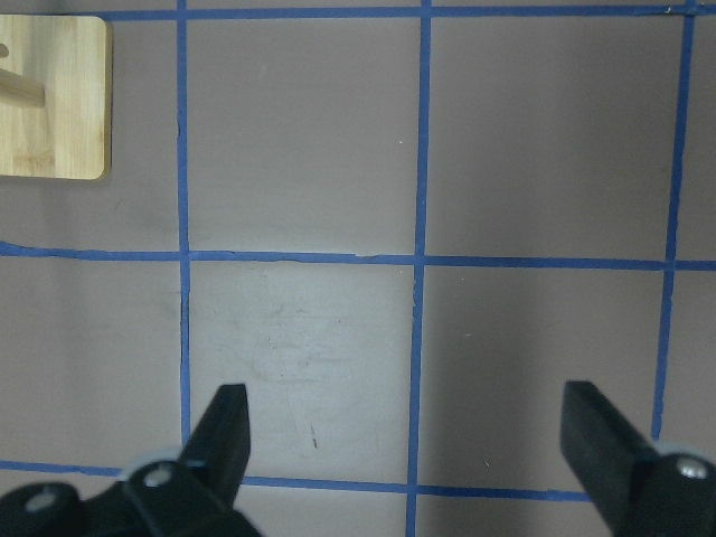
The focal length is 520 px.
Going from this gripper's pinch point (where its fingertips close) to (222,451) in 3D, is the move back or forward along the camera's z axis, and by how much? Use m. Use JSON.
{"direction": "back", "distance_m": 0.040}

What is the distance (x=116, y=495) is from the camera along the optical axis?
96 millimetres

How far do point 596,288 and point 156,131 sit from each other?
465 millimetres

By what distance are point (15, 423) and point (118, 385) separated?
0.128 meters

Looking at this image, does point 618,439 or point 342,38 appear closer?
point 618,439

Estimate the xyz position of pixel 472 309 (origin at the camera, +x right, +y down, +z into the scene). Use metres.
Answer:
(0.105, 0.042, 0.521)

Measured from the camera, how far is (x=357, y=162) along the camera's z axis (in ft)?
1.693

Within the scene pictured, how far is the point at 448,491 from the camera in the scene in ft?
1.775

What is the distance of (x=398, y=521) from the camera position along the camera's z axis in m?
0.548

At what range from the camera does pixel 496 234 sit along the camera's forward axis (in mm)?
513

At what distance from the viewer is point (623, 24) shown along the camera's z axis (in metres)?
0.486

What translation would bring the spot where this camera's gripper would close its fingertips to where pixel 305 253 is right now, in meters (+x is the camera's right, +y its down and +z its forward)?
(-0.073, -0.052, 0.369)

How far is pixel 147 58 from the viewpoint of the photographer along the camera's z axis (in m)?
0.521

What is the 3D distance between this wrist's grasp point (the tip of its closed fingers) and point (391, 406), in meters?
0.392

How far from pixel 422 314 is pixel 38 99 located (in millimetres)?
438

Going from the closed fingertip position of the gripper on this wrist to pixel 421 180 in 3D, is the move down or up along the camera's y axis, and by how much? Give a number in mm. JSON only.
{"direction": "up", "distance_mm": 123}

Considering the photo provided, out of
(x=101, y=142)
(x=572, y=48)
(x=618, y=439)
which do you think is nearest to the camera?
(x=618, y=439)

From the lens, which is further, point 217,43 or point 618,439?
point 217,43

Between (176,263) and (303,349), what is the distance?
15.8 cm

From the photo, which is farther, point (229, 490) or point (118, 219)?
point (118, 219)

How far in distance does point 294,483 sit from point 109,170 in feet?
1.239

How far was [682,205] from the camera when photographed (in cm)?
49.8

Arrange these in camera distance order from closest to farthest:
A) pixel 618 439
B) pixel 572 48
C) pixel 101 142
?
1. pixel 618 439
2. pixel 572 48
3. pixel 101 142

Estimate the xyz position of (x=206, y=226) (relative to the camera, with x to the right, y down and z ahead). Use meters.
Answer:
(-0.163, -0.041, 0.532)

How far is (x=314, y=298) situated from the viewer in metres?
0.531

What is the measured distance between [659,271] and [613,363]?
99 millimetres

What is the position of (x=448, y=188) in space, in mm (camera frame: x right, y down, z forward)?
(79, -76, 512)
